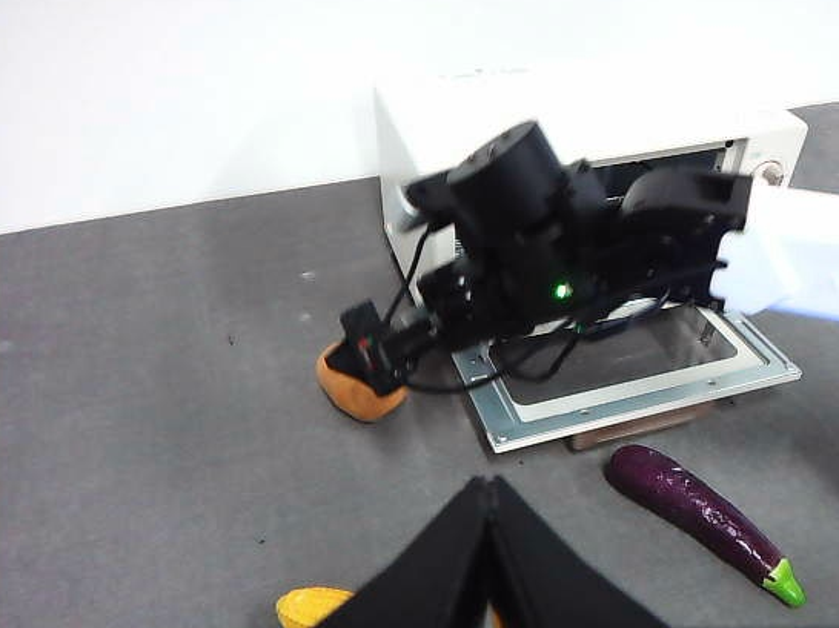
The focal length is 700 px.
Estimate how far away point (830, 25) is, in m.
1.042
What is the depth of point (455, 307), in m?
0.456
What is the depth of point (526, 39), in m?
0.889
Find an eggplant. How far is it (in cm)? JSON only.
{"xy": [647, 476], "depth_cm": 54.9}
